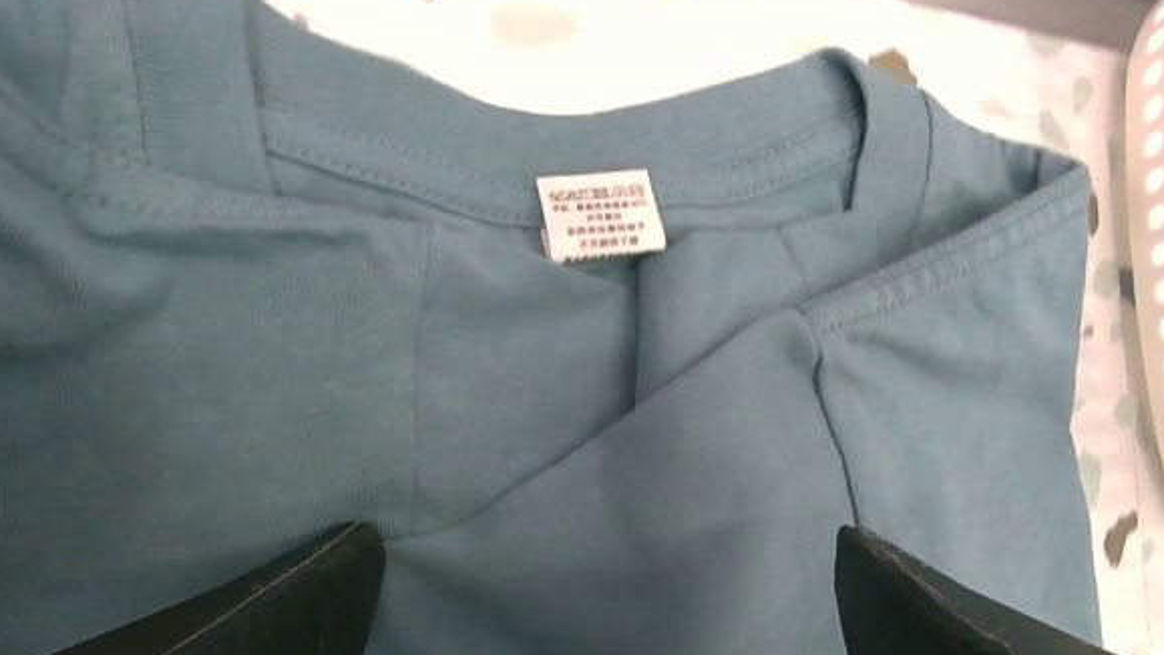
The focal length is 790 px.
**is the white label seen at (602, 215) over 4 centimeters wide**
no

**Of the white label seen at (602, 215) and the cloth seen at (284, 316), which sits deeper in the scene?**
Between the white label seen at (602, 215) and the cloth seen at (284, 316), the more distant from the lens is the white label.

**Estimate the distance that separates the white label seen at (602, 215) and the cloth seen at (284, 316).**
The distance from the white label seen at (602, 215) to the cloth seen at (284, 316) is 6.7 centimeters.

